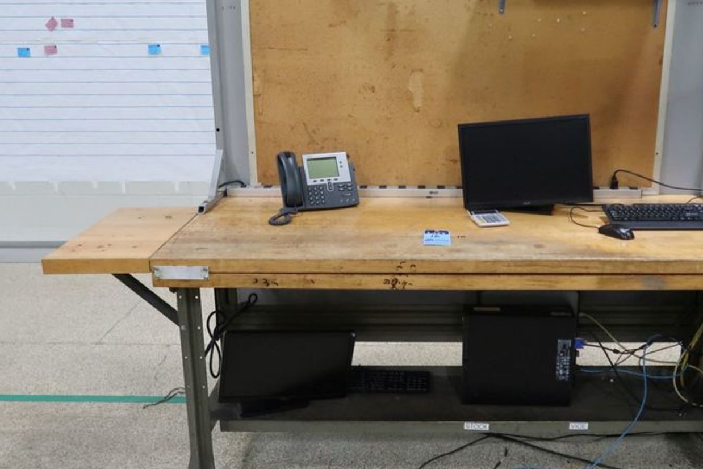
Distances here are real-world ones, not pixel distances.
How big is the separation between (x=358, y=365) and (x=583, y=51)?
1.29 m

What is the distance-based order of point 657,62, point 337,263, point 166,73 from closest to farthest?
1. point 337,263
2. point 657,62
3. point 166,73

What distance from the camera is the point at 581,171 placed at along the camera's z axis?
207 cm

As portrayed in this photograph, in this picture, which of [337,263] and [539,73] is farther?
[539,73]

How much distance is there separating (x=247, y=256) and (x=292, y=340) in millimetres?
552

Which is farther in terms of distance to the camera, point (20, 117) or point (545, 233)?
point (20, 117)

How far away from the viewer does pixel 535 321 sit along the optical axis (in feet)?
6.70

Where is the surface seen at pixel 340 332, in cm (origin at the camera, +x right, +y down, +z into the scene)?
(-3, 31, 223)

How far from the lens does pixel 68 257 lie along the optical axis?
181 centimetres

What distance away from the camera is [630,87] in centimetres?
215

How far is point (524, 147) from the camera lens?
207cm

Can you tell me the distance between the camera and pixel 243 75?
228 centimetres

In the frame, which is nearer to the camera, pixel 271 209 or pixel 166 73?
pixel 271 209

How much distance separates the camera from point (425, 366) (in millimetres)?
2552

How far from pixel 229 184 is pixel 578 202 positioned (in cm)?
113

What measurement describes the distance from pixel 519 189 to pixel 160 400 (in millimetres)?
1557

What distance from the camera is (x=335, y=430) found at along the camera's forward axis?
2097 millimetres

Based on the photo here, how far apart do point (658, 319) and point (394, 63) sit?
4.09ft

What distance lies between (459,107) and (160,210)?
1004 mm

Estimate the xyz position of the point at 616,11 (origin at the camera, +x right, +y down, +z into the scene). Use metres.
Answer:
(0.83, -0.70, 2.10)

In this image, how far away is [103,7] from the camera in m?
3.76

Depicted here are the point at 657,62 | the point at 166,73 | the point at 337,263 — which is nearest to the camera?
the point at 337,263

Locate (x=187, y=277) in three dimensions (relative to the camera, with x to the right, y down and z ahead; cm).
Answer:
(-40, 11, 178)
